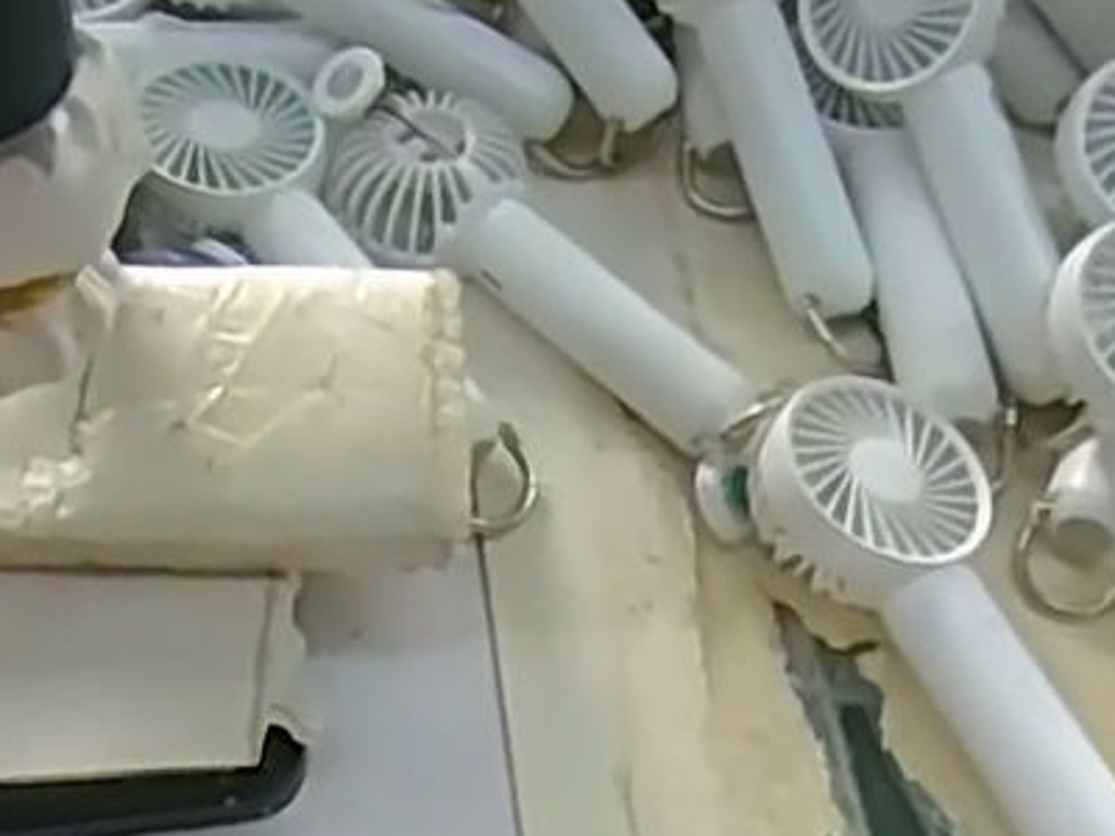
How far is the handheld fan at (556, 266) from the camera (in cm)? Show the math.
Edges: (347, 127), (757, 396)
Actual size ~ 13.6 cm
Size in pixels = sqrt((757 - 347)**2 + (396 - 127)**2) = 490 px
Focal length ~ 1660 px
Distance = focal length * actual size / size in pixels = 1660 * 13.6 / 490 = 46.1 cm
